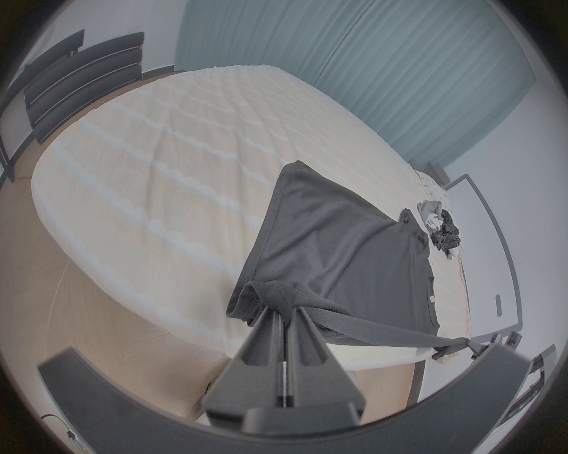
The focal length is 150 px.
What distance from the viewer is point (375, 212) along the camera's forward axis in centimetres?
35.2

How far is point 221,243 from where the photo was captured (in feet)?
0.581

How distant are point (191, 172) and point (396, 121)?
1.826 meters

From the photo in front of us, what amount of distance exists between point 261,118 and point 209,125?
15.0 centimetres

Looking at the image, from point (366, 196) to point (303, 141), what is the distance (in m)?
0.227

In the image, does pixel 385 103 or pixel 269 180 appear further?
pixel 385 103

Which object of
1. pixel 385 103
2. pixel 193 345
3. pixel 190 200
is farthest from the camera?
pixel 385 103

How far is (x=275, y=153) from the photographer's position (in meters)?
0.296

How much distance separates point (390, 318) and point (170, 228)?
39.3 cm

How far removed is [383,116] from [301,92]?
3.455ft

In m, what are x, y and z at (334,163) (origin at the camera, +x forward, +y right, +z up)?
(0.392, 0.142, 0.176)

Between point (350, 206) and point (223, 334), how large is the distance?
1.032 feet

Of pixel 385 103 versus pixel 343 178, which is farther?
pixel 385 103

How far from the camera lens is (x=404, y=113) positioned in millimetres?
1017

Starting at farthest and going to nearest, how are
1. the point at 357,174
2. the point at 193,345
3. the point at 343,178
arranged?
the point at 357,174 → the point at 343,178 → the point at 193,345

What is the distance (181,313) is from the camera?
0.426 ft

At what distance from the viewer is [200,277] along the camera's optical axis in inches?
5.93

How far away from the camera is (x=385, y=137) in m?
1.283

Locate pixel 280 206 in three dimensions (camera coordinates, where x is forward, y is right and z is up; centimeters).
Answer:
(24.1, -0.4, 3.2)

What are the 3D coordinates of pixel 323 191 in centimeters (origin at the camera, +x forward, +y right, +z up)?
(29.4, 8.0, 7.0)

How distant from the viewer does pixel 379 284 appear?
25.9cm

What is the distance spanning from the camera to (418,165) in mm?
1374

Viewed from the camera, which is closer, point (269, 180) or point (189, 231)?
point (189, 231)
